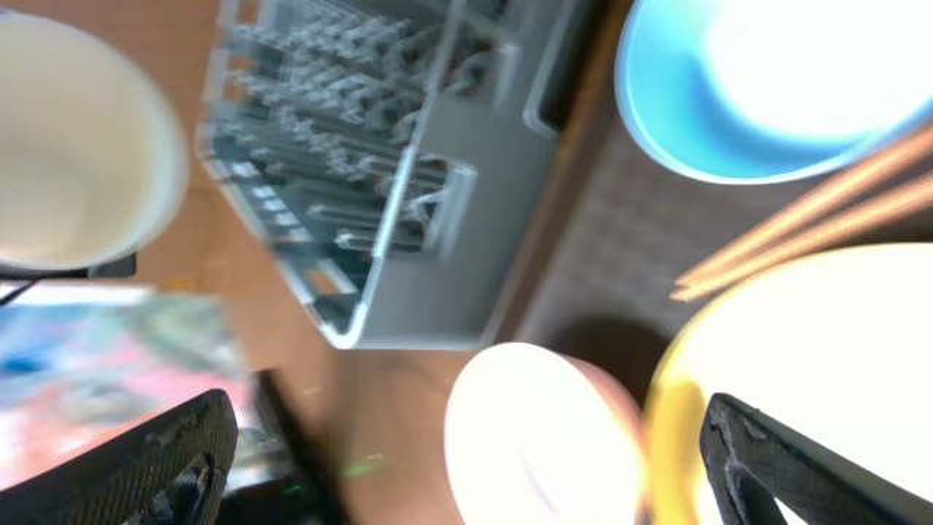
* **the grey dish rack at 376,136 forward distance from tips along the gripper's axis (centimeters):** 37.4
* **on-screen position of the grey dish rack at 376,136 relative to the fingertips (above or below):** above
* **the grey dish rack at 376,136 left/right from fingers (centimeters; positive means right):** -8.2
